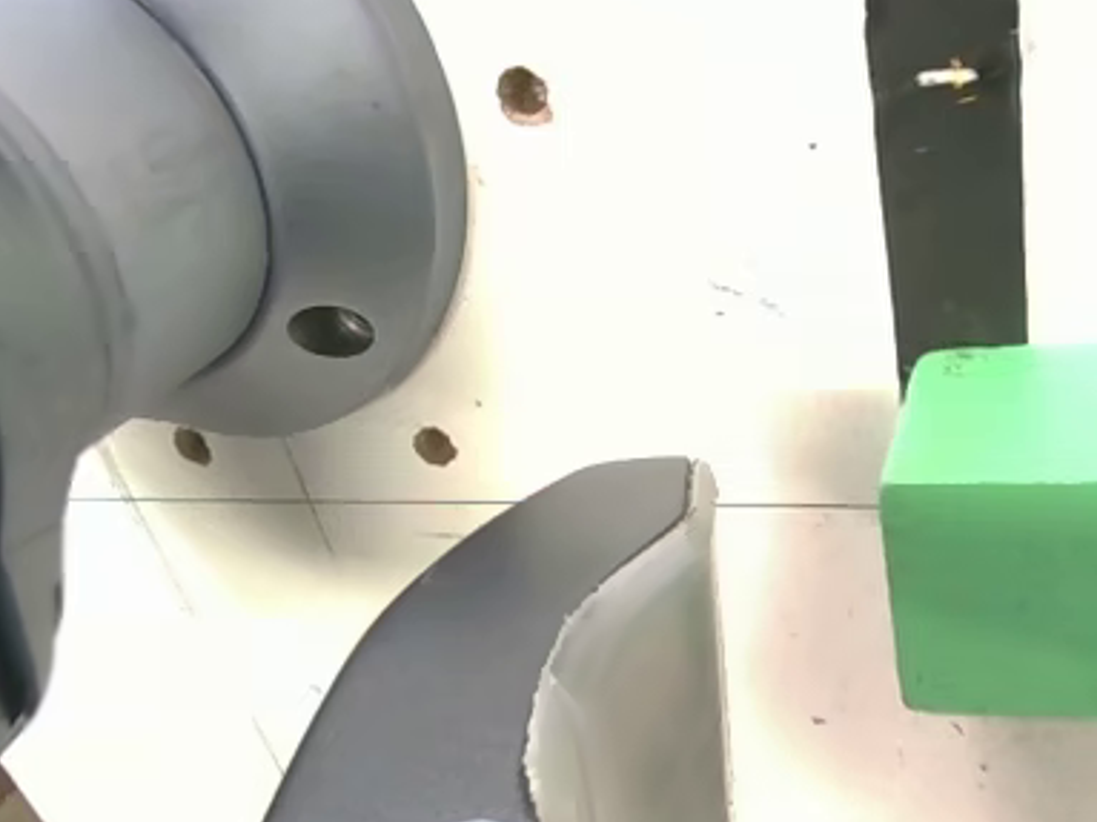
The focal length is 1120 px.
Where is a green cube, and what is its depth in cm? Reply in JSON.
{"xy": [1044, 479], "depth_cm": 13.7}
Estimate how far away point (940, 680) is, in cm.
15.9
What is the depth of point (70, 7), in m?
0.144
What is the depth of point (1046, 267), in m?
0.161
